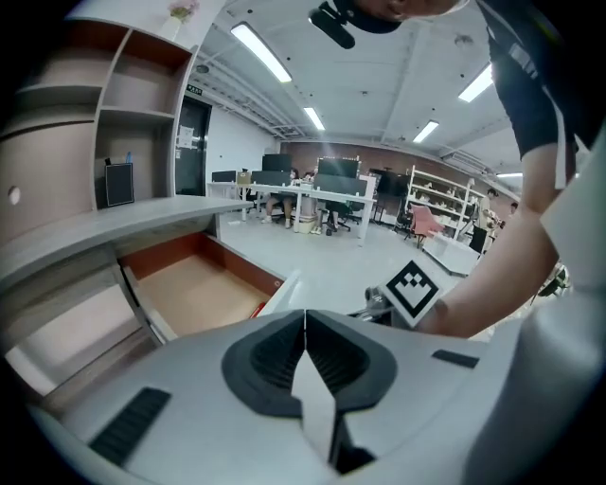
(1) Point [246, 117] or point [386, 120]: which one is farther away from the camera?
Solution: Probably point [246, 117].
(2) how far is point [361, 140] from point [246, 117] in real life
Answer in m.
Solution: About 3.30 m apart.
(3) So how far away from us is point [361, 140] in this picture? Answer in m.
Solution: That's 3.53 m.
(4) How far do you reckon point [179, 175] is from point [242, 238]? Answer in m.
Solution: About 2.06 m, straight-line.
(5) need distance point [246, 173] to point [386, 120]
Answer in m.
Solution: Roughly 3.32 m.
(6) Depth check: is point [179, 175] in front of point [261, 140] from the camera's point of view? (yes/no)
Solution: yes
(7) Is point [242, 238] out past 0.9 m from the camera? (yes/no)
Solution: yes
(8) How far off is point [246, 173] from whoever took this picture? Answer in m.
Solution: It's 2.33 m away.
